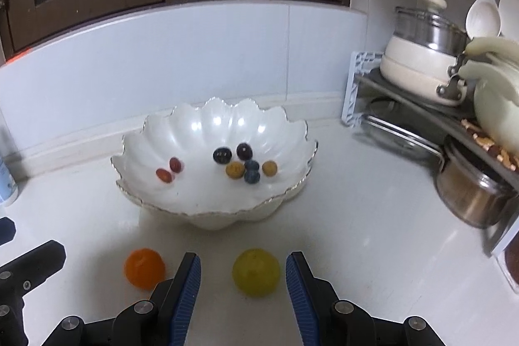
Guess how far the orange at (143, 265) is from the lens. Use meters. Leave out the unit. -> 0.240
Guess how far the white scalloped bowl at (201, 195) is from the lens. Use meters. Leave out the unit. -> 0.353
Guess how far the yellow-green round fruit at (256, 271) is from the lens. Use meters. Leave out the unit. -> 0.229
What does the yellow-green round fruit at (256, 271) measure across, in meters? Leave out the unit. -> 0.046
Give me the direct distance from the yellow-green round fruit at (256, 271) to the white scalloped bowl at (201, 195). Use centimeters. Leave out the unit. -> 15.8
